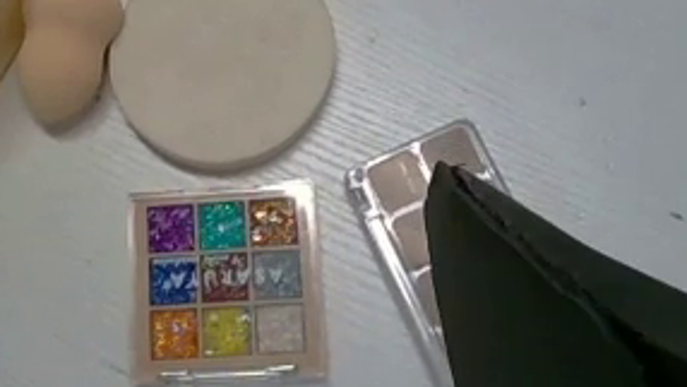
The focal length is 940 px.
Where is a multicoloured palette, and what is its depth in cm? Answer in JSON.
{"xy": [229, 282], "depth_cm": 34.5}
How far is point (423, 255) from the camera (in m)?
0.339
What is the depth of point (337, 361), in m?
0.336
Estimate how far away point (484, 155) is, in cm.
34.5
